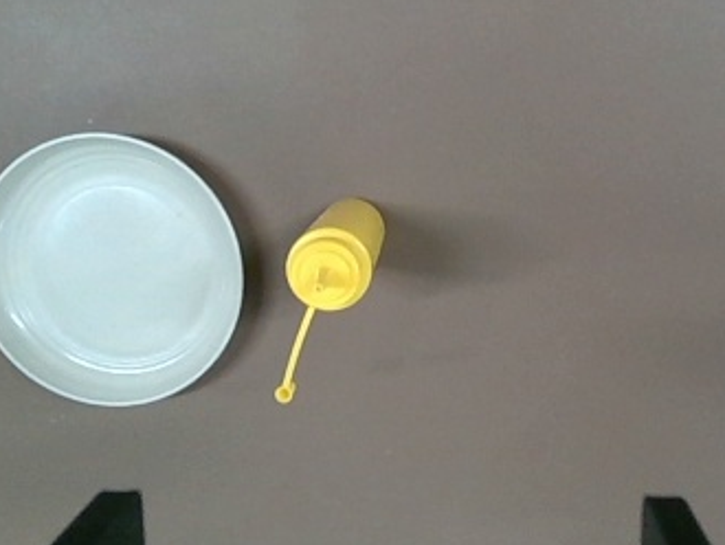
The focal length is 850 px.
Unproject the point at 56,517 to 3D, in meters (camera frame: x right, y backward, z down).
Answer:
(-0.236, -0.707, 0.189)

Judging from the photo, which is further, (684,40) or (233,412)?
(233,412)

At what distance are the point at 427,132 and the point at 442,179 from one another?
0.113 ft

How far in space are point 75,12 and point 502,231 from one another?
1.112 ft

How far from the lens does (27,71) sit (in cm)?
62.5

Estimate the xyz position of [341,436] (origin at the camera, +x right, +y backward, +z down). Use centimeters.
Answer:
(-1.4, -65.8, 12.2)

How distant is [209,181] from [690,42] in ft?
1.159

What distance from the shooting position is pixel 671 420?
2.028 ft

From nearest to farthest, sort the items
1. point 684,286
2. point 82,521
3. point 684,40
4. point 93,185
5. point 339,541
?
point 82,521 → point 684,40 → point 684,286 → point 93,185 → point 339,541

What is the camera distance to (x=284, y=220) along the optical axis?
24.56 inches

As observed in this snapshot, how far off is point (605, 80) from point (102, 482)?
0.486 meters

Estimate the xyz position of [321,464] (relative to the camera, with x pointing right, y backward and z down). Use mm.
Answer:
(-29, -665, 145)

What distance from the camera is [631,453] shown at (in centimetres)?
62.9

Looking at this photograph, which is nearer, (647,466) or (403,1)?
(403,1)

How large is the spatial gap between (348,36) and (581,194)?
0.197 meters

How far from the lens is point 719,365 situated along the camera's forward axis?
1.979 ft

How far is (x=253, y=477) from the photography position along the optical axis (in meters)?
0.676

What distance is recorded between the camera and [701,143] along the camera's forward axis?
1.862ft

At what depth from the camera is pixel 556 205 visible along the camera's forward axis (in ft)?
1.940

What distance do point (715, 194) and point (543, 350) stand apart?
0.545 feet

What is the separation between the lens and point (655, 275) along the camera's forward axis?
59.4cm

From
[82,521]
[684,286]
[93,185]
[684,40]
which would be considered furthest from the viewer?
[93,185]

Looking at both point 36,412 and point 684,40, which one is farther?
point 36,412
